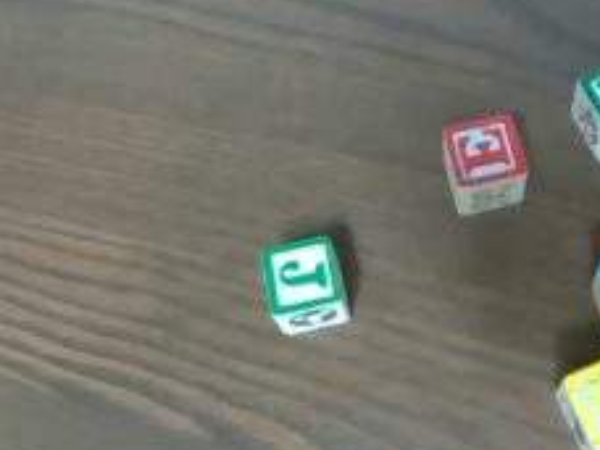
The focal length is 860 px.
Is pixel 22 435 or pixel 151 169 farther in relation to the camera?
pixel 151 169

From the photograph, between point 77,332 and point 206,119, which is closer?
point 77,332

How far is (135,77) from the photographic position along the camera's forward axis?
0.445 m

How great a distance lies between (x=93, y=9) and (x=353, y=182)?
0.179 metres

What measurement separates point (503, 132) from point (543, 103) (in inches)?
1.89

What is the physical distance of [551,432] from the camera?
345mm

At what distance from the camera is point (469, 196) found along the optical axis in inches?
14.35

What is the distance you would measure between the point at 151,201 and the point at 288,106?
81 millimetres

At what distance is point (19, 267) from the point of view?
41.7cm

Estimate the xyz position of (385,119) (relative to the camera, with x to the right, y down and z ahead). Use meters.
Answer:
(0.041, -0.050, 0.411)

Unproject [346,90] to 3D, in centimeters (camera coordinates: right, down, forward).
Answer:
(2.3, -6.5, 42.0)

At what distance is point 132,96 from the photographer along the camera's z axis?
0.441m

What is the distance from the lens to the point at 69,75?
45.3 cm

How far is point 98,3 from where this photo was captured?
467mm

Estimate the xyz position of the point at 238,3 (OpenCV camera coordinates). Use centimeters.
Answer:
(-3.2, -11.5, 45.1)

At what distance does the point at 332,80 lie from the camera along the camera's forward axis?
1.389 feet

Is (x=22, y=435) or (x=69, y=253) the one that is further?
(x=69, y=253)

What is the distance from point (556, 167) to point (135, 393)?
21.6 cm

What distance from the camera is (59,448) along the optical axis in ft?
1.247

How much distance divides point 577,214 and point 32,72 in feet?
0.942

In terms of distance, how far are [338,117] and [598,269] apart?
14.1cm
